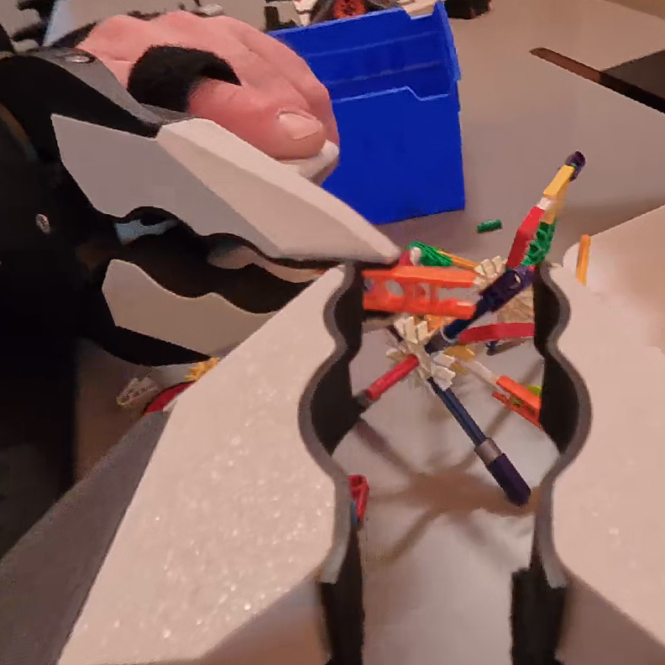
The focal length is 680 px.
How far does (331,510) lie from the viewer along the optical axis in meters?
0.078

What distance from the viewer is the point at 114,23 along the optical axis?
0.241 metres

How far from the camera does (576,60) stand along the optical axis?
0.687m

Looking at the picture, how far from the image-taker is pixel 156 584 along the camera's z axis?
73 millimetres

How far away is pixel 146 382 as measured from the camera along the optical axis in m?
0.441

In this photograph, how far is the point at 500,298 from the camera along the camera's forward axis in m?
0.249

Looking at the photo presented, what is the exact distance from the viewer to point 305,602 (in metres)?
0.070

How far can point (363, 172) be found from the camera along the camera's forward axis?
490 mm
